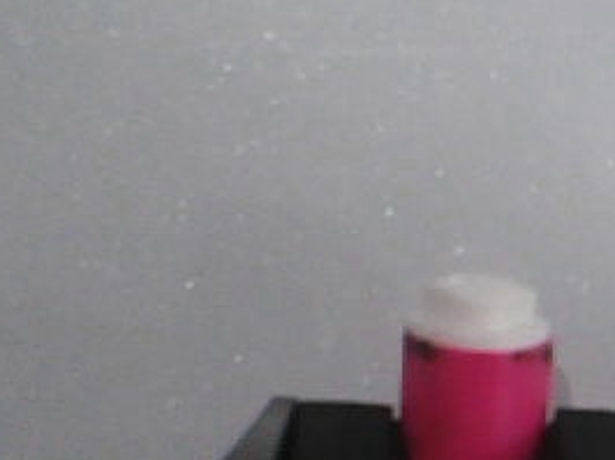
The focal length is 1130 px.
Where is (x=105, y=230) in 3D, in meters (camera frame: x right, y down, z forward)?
(-0.023, 0.000, 0.139)

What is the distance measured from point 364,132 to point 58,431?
0.052 metres

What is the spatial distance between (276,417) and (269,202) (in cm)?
3.2

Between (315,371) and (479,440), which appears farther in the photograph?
(315,371)

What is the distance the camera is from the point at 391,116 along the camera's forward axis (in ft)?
0.431

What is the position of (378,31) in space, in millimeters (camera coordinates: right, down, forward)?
(8, -23, 131)

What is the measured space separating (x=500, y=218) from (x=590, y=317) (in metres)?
0.016

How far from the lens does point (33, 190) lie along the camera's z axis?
0.457 ft

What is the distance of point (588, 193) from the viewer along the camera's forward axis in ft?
0.422

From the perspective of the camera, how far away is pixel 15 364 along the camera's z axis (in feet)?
0.467

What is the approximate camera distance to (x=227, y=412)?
5.46 inches

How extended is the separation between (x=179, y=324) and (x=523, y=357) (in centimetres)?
4.7

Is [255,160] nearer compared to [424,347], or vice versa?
[424,347]

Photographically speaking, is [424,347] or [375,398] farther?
[375,398]

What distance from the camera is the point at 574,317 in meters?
0.131

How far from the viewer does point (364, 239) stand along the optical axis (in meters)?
0.134

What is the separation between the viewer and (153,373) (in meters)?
0.140

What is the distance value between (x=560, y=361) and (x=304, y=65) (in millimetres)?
46

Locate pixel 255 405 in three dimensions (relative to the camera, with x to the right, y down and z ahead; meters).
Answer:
(-0.006, 0.021, 0.138)

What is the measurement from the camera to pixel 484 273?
0.131 m

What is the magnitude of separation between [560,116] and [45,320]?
0.066 m
